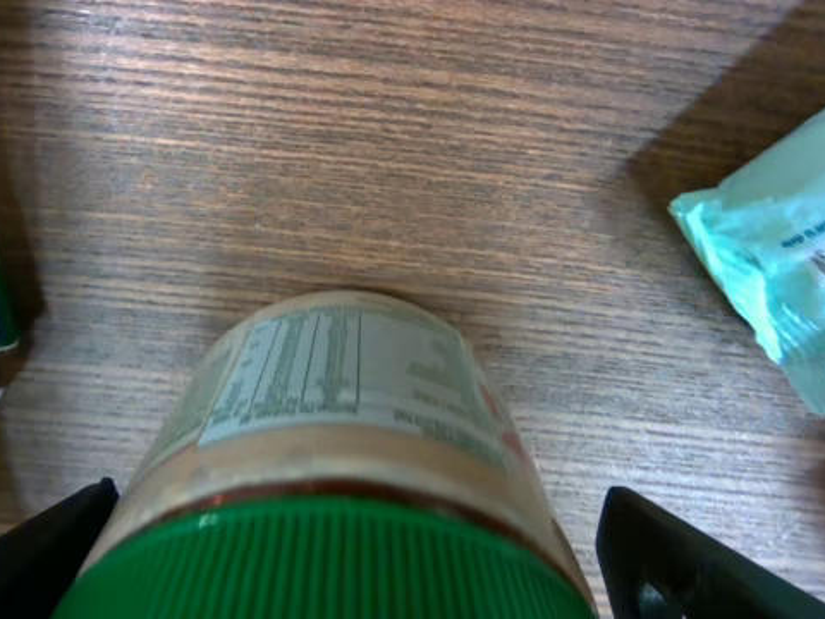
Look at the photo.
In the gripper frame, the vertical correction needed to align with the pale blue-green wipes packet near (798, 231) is 47 millimetres up.
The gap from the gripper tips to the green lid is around 46 millimetres.
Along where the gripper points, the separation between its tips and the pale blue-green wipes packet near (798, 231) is 11 millimetres.
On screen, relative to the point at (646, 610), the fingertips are higher.
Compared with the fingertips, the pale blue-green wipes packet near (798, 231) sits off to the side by 68 millimetres to the right.
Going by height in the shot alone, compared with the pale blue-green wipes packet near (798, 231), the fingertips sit lower.
